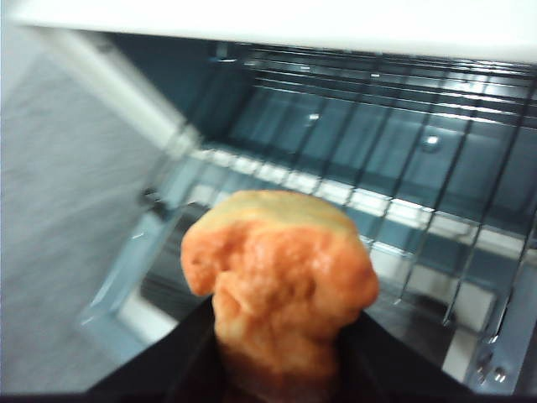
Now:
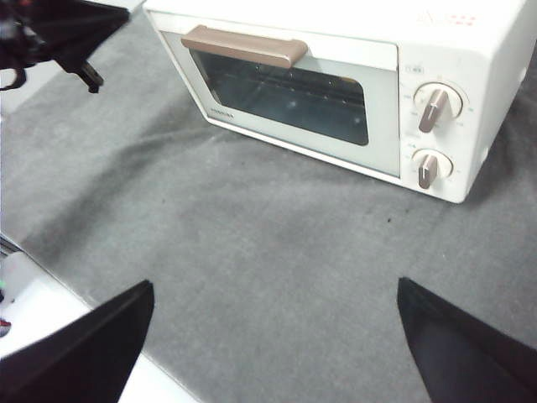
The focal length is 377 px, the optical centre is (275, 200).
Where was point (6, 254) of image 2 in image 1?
out of view
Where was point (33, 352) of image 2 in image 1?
on the gripper
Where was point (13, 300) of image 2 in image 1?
out of view
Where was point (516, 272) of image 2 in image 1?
out of view
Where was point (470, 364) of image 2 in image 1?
on the gripper
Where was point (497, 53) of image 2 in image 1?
out of view
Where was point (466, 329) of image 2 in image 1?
on the gripper
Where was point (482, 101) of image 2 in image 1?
out of view
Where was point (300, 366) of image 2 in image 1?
out of view
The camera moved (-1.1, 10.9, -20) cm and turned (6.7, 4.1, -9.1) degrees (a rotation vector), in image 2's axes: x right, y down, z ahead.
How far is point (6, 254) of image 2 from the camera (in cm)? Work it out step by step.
Same point in image 1: out of view, so can't triangulate
Depth ≈ 54.2 cm
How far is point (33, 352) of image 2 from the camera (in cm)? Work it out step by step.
Same point in image 1: it moves with the camera, so can't triangulate
Depth ≈ 8.0 cm
